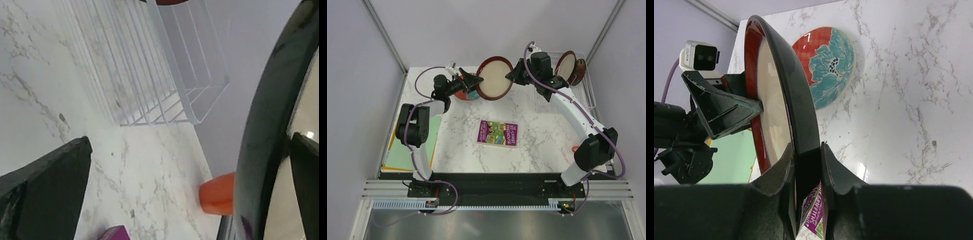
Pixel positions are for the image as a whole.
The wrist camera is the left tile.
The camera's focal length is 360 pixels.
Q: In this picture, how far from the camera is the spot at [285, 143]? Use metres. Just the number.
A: 0.111
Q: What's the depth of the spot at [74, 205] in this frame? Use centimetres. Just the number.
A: 13.6
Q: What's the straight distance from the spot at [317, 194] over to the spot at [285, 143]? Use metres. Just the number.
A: 0.021
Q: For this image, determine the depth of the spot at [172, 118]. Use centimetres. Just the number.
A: 69.9
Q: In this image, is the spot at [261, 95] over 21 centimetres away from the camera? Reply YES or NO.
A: NO
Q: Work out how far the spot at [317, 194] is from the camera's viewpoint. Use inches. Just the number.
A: 4.5
